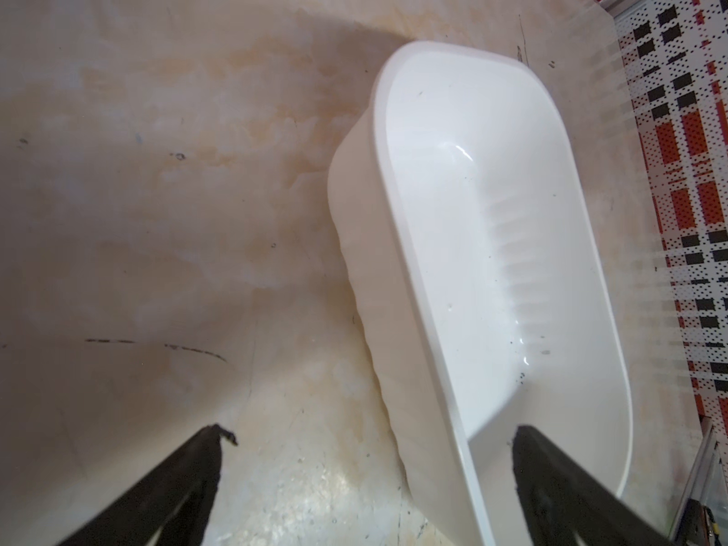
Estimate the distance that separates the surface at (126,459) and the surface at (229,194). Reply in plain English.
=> The segment joining the surface at (126,459) and the surface at (229,194) has a length of 10.6 cm.
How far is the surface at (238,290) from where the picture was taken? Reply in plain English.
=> The estimated depth of the surface at (238,290) from the camera is 14.0 cm.
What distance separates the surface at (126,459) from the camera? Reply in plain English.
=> Seen from the camera, the surface at (126,459) lies at a depth of 11.1 cm.
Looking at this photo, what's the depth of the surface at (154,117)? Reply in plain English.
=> The surface at (154,117) sits 13.2 cm from the camera.
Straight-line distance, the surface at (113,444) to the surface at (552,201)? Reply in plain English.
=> The vector from the surface at (113,444) to the surface at (552,201) has a length of 26.2 cm.
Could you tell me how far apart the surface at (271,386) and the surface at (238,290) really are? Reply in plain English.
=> The distance separating the surface at (271,386) and the surface at (238,290) is roughly 4.4 cm.
